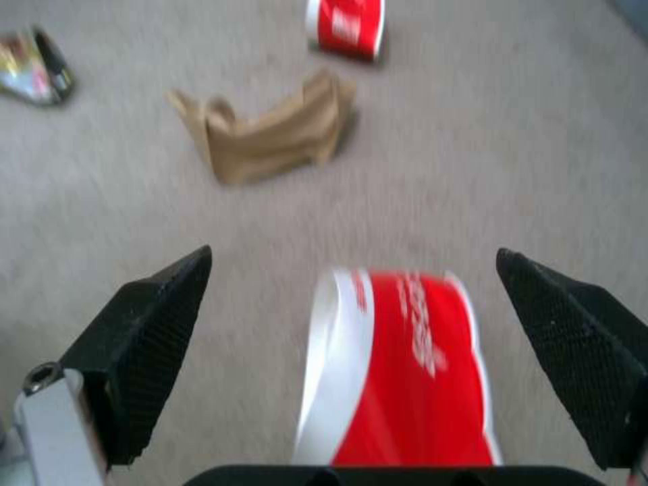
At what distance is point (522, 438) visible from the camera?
0.23 m

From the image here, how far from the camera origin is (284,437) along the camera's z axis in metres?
0.23

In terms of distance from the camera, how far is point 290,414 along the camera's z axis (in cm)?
22.9
